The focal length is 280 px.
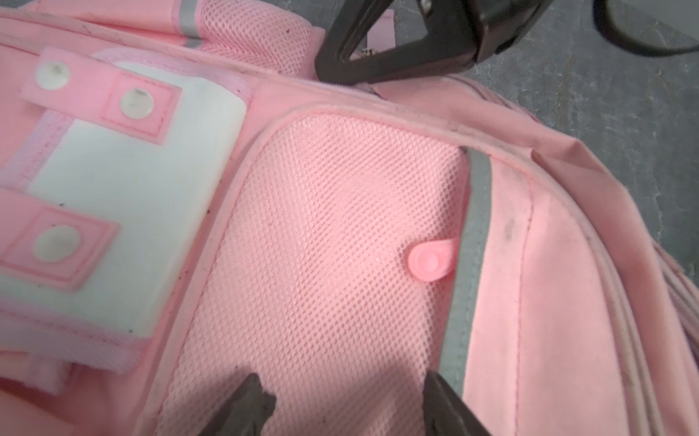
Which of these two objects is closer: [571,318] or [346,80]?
[571,318]

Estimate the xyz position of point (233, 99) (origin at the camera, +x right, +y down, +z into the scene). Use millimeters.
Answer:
(-55, -53, 133)

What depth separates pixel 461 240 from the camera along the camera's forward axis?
10.6 cm

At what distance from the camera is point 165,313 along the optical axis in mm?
101

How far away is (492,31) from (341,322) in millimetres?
115

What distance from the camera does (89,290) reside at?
0.10m

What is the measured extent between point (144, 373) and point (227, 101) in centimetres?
10.9

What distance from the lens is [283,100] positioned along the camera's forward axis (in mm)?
136

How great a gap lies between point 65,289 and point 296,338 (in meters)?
0.08

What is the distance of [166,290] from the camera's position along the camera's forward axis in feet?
0.34

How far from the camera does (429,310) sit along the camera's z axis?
104 millimetres

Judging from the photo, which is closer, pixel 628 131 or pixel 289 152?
pixel 289 152

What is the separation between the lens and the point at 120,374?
0.09 m

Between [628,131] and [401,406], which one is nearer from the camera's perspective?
[401,406]

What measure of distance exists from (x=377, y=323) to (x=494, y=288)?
0.05 metres

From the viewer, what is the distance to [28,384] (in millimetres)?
88

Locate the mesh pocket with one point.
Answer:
[319,239]

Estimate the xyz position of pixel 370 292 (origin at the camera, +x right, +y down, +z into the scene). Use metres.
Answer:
(0.008, 0.026, 0.104)
